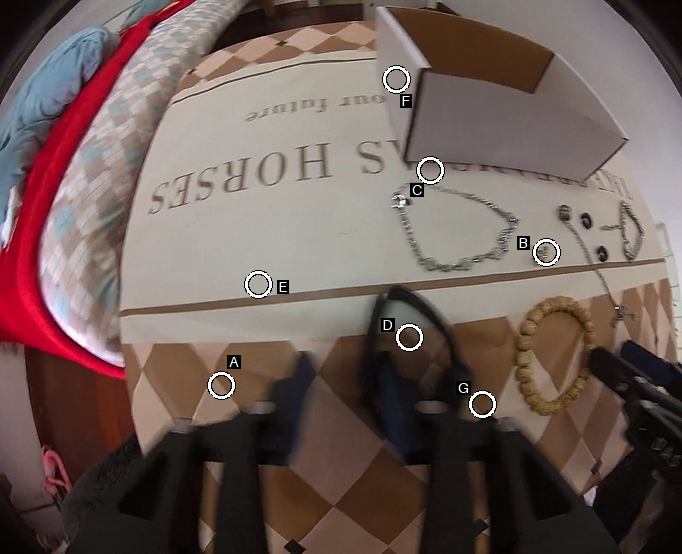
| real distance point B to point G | 0.11 m. |
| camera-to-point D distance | 0.13 m. |
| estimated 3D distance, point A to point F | 0.22 m. |
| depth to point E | 0.14 m. |
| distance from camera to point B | 0.13 m. |
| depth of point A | 0.13 m. |
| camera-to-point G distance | 0.12 m. |
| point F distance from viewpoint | 0.13 m. |
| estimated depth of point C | 0.15 m. |
